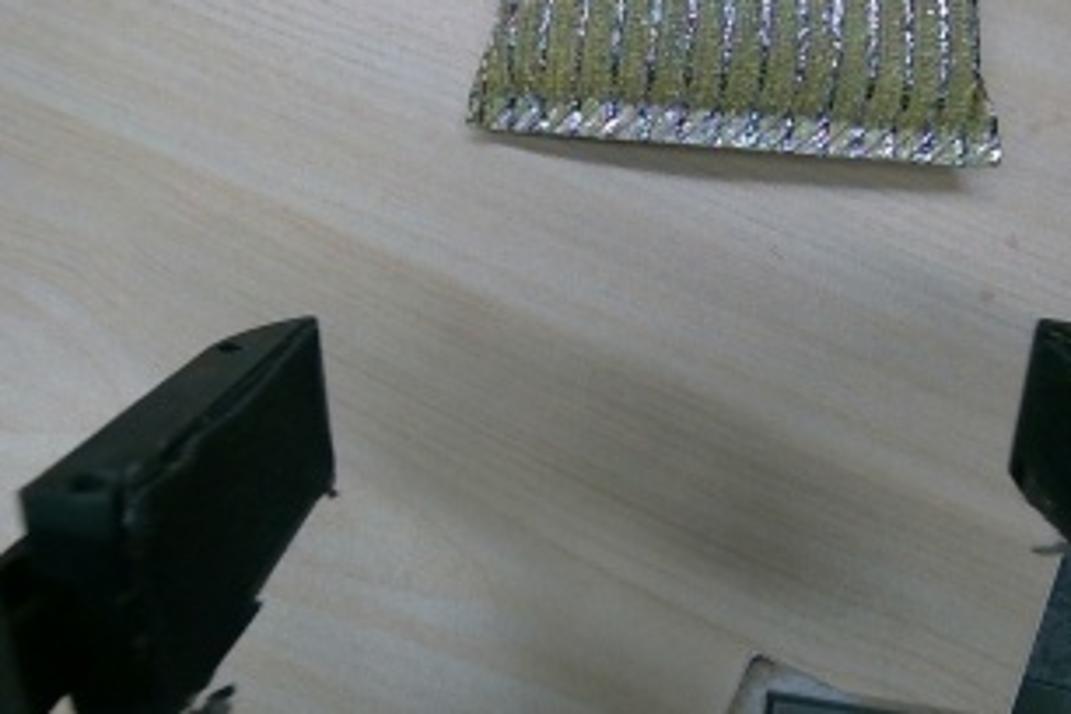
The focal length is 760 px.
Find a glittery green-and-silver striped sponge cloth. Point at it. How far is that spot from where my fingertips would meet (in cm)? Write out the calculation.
Where the fingertips would meet: pixel (664, 344), depth ≈ 11.2 cm
Glittery green-and-silver striped sponge cloth: pixel (743, 12), depth ≈ 14.6 cm
Ahead = object depth - fingertip depth = 14.6 - 11.2 = 3.4 cm
Right of the fingertips ≈ 1.8 cm
Down from the fingertips ≈ -6.2 cm
Straight-line distance = sqrt(ahead^2 + right^2 + down^2) = sqrt(3.4^2 + 1.8^2 + (-6.2)^2) = 7.3 cm
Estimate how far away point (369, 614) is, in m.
0.134
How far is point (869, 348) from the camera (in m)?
0.140
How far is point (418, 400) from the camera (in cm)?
14.0
